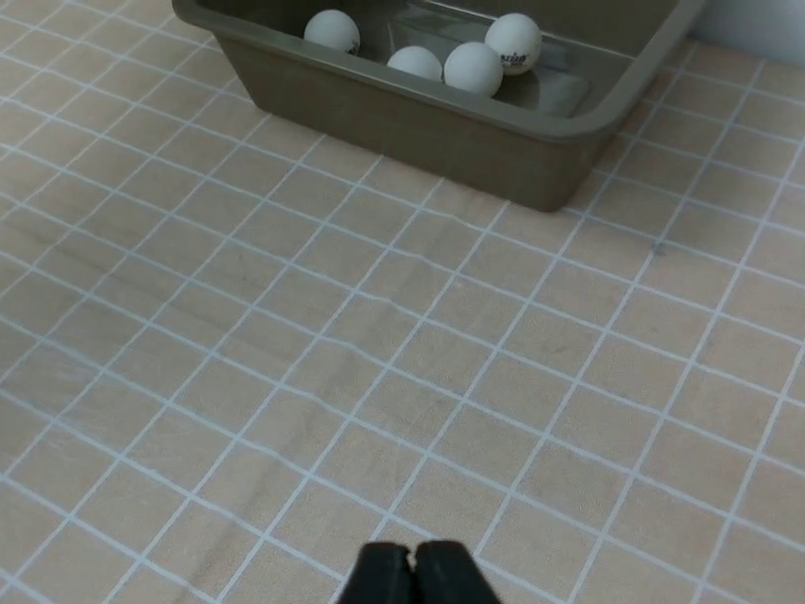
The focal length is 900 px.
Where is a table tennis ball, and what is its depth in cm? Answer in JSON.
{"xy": [471, 68], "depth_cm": 59.8}
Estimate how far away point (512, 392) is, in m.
0.486
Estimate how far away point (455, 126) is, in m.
0.528
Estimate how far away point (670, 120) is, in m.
0.604
